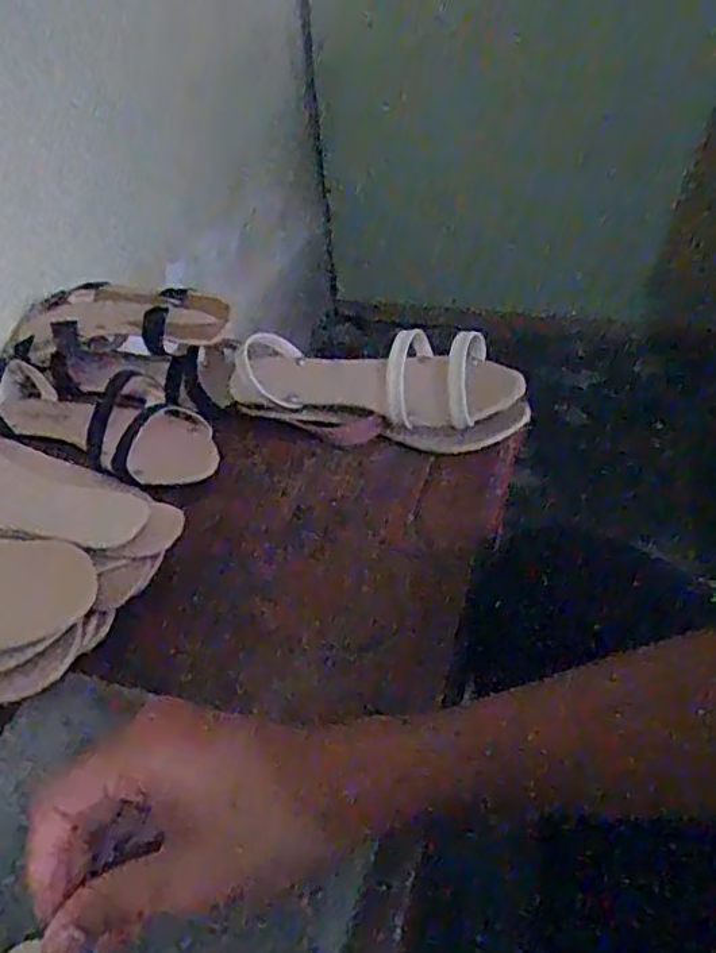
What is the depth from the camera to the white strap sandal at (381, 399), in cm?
60.8
